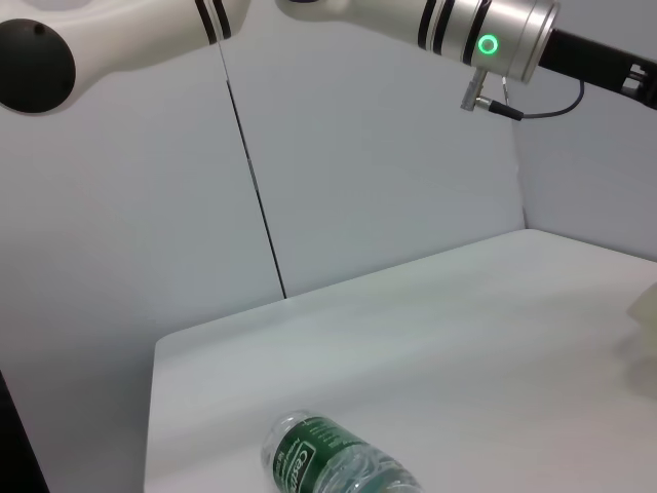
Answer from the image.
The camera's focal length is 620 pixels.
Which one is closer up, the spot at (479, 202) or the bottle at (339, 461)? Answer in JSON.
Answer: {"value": "bottle at (339, 461)"}
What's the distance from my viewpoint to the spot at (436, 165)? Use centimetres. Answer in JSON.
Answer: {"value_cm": 95.8}
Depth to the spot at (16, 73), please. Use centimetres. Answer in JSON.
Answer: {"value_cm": 39.7}
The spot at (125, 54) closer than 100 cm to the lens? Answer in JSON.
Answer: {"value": true}
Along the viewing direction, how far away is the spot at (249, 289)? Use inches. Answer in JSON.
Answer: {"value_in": 36.3}
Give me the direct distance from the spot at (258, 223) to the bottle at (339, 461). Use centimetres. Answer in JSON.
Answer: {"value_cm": 56.3}
